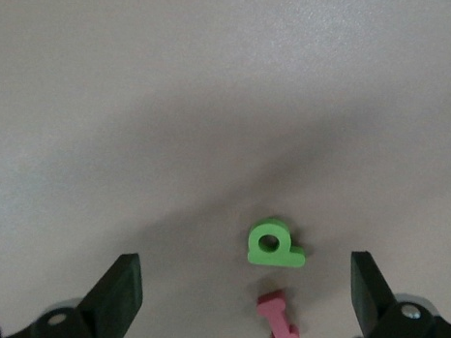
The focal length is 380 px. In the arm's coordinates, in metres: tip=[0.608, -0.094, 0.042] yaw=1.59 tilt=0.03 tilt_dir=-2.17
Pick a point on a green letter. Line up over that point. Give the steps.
Green letter: at (273, 243)
Spot straight below the gripper: (252, 223)
Error right in the image ≈ 0.011 m
Error up in the image ≈ -0.014 m
Image right, in the arm's axes = (cos(yaw), sin(yaw)) = (cos(1.59), sin(1.59)) = (-0.019, 1.000)
Image up, in the arm's axes = (-sin(yaw), cos(yaw)) = (-1.000, -0.019)
Move = error right × image right + error up × image up = 0.011 × (-0.019, 1.000) + (-0.014) × (-1.000, -0.019) = (0.014, 0.011) m
Goal = tip + move = (0.608, -0.094) + (0.014, 0.011) = (0.622, -0.083) m
Length of the move = √(0.014² + 0.011²) = 0.018 m
Already lined up (within 0.02 m)? 0.018 < 0.02, so yes
